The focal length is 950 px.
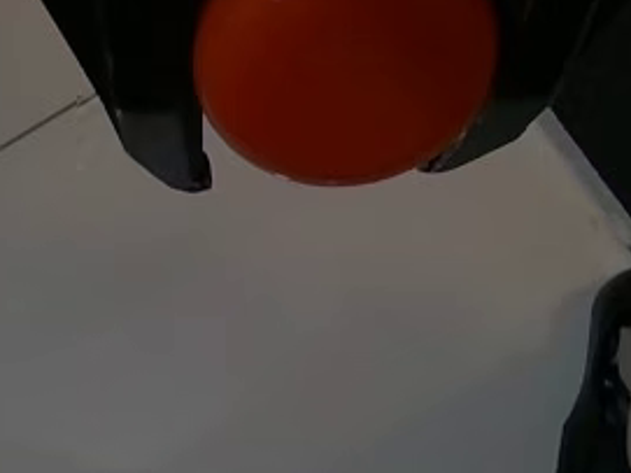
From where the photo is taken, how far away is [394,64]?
0.232 ft

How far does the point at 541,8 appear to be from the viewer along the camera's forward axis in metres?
0.07

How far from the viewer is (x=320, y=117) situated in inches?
2.87

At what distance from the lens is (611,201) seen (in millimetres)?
621

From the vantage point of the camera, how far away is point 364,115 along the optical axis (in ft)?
0.24

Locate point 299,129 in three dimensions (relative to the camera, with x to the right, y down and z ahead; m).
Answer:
(-0.001, -0.008, 0.073)

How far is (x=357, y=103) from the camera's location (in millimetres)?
72

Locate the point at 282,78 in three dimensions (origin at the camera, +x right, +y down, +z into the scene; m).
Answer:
(-0.003, -0.012, 0.071)

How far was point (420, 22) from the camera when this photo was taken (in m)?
0.07

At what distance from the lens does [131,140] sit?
85 millimetres

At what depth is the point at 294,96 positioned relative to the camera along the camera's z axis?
7.2 centimetres
